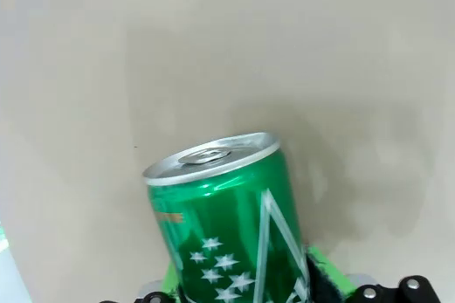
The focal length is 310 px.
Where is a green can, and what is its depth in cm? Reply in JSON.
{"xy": [220, 194], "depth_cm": 9.0}
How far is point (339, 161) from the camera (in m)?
0.132
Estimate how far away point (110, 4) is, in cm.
12.5
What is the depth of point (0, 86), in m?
0.148
